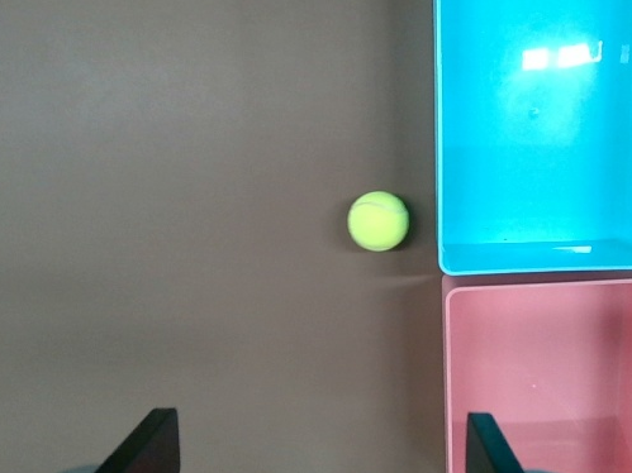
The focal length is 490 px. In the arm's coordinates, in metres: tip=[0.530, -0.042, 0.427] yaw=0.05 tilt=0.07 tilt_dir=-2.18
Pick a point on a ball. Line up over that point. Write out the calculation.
Ball: pixel (379, 221)
Where the gripper would land: (361, 239)
Gap right in the picture ≈ 0.020 m
Gap up in the picture ≈ 0.020 m
Picture right, in the arm's axes = (cos(yaw), sin(yaw)) = (cos(0.05), sin(0.05)) = (0.999, 0.050)
Picture up, in the arm's axes = (-sin(yaw), cos(yaw)) = (-0.050, 0.999)
Move = gap right · picture right + gap up · picture up = 0.020 · (0.999, 0.050) + 0.020 · (-0.050, 0.999) = (0.019, 0.021) m
Target = tip + move = (0.530, -0.042) + (0.019, 0.021) = (0.549, -0.021) m
Length of the move = √(0.019² + 0.021²) = 0.028 m
Already lined up (within 0.02 m)? 0.028 ≥ 0.02, so no
